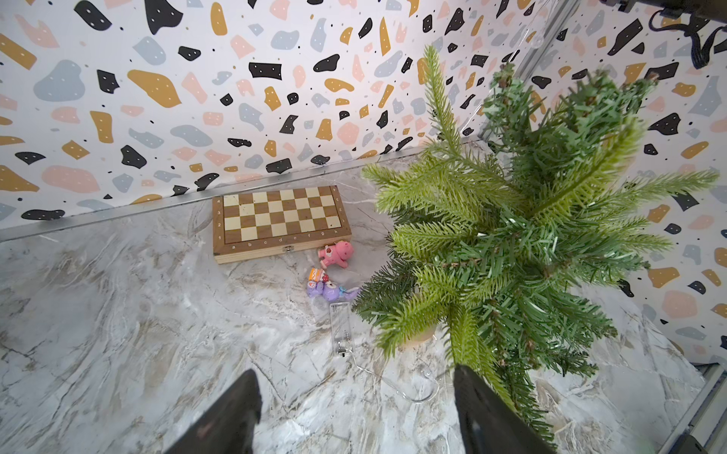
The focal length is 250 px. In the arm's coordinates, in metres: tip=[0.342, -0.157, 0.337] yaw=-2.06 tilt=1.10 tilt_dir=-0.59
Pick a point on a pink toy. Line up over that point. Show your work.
Pink toy: at (337, 252)
Spot straight below the gripper: (316, 418)
Offset right in the picture ≈ 0.015 m
Offset up in the picture ≈ 0.237 m
Picture right, in the arm's axes = (cos(yaw), sin(yaw)) = (cos(-2.06), sin(-2.06)) = (-0.470, -0.883)
Picture up, in the arm's axes = (-sin(yaw), cos(yaw)) = (0.883, -0.470)
Move = offset right · picture right + offset up · picture up = 0.015 · (-0.470, -0.883) + 0.237 · (0.883, -0.470) = (0.202, -0.125) m
Target = tip + move = (0.342, -0.157) + (0.202, -0.125) = (0.544, -0.282) m
Distance to move = √(0.202² + (-0.125)²) = 0.238 m
Lined up before the move (within 0.02 m)? 0.238 ≥ 0.02, so no
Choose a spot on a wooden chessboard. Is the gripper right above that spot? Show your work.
Wooden chessboard: at (271, 223)
Spot straight below the gripper: (316, 418)
Offset right in the picture ≈ -0.109 m
Offset up in the picture ≈ 0.276 m
Picture right, in the arm's axes = (cos(yaw), sin(yaw)) = (cos(-2.06), sin(-2.06)) = (-0.470, -0.883)
Picture up, in the arm's axes = (-sin(yaw), cos(yaw)) = (0.883, -0.470)
Move = offset right · picture right + offset up · picture up = -0.109 · (-0.470, -0.883) + 0.276 · (0.883, -0.470) = (0.295, -0.033) m
Target = tip + move = (0.342, -0.157) + (0.295, -0.033) = (0.637, -0.190) m
Distance to move = √(0.295² + (-0.033)²) = 0.297 m
Lined up (within 0.02 m)? 0.297 ≥ 0.02, so no
